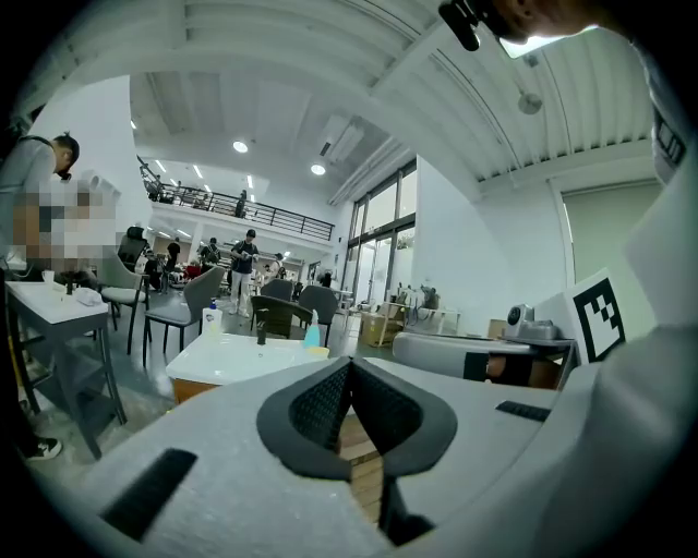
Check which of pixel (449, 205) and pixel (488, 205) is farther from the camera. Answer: pixel (449, 205)
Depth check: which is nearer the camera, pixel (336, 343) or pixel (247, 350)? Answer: pixel (247, 350)
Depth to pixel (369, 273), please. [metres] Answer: 4.72
